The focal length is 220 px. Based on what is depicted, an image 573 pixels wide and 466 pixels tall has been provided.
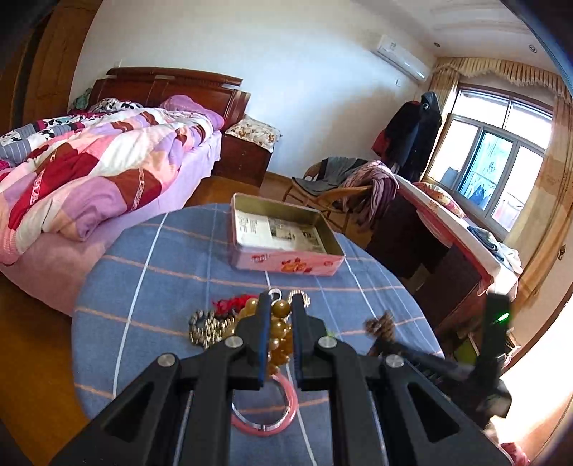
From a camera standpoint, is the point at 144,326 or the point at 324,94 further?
the point at 324,94

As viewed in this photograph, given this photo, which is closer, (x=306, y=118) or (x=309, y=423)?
(x=309, y=423)

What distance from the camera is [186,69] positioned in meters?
1.616

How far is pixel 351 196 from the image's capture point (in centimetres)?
125.0

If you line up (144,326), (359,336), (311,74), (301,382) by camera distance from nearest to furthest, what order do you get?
(301,382)
(144,326)
(359,336)
(311,74)

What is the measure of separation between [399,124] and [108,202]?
246.0 cm

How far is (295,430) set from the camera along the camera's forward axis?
0.158 m

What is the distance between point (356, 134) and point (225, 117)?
1517 millimetres

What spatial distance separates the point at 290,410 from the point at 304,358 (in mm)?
160

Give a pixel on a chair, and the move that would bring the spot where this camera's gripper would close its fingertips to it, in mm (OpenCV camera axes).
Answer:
[348,191], offset (391, -332, 1054)

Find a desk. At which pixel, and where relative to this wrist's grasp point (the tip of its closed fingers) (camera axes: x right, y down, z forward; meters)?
(447, 229), offset (0.996, -0.119, 0.890)

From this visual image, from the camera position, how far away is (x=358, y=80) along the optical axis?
191.2 cm

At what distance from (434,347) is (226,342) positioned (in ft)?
1.325

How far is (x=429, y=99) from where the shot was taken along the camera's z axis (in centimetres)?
161.2

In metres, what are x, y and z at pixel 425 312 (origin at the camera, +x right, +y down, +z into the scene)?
(0.887, 0.411, 1.068)

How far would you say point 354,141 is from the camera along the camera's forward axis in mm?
2326

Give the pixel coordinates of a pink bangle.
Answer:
(266,412)

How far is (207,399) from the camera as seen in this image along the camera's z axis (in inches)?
1.85

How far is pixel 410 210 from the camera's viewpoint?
140.3cm

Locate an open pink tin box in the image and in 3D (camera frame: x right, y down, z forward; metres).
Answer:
(286,238), at (0.014, -0.010, 0.433)

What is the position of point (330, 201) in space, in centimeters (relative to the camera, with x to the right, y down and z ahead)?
(29.7, -25.1, 125.8)

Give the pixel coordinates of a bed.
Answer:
[89,172]

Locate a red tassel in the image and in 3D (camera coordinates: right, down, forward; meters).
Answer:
(229, 305), at (-0.058, 0.070, 0.241)
